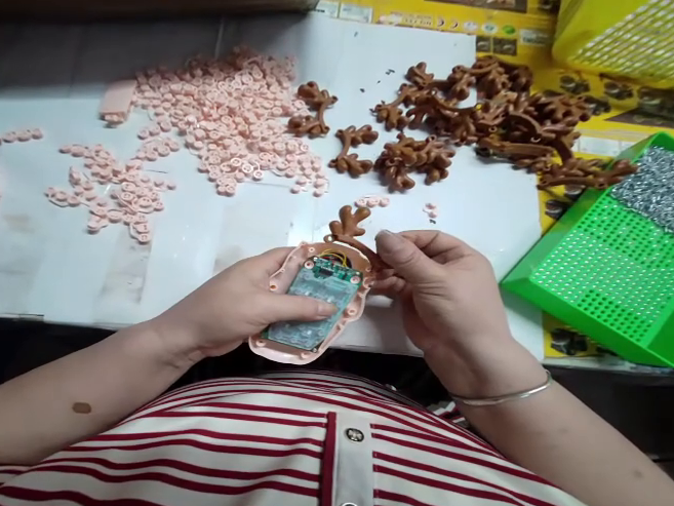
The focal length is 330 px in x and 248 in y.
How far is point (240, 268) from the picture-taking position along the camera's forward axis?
0.677 feet

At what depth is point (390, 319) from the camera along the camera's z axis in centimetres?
28.6

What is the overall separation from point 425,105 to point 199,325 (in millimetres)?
332

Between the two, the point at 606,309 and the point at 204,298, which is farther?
the point at 606,309

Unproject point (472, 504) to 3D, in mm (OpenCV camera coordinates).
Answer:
(66, 162, 150)

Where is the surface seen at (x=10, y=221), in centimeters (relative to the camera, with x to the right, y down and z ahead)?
(-27.1, -3.7, 23.5)

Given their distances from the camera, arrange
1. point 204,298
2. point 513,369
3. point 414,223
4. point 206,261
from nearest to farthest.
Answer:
point 204,298, point 513,369, point 206,261, point 414,223

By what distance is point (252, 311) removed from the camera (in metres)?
0.180

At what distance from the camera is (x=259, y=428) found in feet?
0.539

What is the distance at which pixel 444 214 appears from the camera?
0.337m

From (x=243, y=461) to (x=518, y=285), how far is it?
0.936 ft

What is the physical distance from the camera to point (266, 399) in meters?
0.179

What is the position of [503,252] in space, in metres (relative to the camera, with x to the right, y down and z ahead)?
(0.146, 0.003, 0.333)

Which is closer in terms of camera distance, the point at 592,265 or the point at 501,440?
the point at 501,440

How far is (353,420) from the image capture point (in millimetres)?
185

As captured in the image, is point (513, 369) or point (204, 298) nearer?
point (204, 298)

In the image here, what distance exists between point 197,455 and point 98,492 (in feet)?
0.147

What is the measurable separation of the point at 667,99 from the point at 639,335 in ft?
1.148

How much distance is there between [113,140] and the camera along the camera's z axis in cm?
28.5

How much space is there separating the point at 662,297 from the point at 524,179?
191 mm

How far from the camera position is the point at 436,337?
0.223 metres

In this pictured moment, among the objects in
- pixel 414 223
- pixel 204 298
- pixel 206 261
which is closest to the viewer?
pixel 204 298

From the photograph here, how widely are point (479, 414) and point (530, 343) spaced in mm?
126
